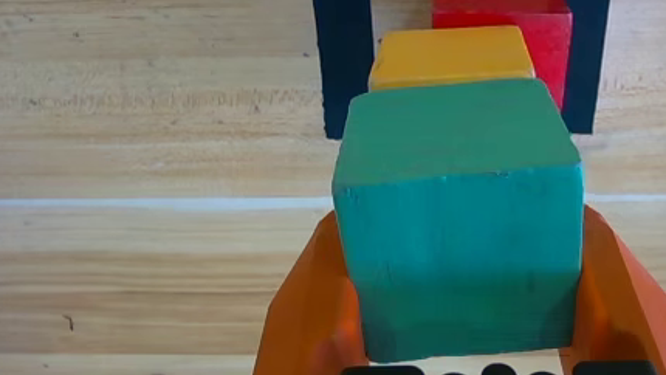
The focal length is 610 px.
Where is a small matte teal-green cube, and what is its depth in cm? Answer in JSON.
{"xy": [460, 216], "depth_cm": 10.5}
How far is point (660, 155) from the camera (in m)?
0.236
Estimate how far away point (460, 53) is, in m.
0.147
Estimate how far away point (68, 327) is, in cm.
29.6
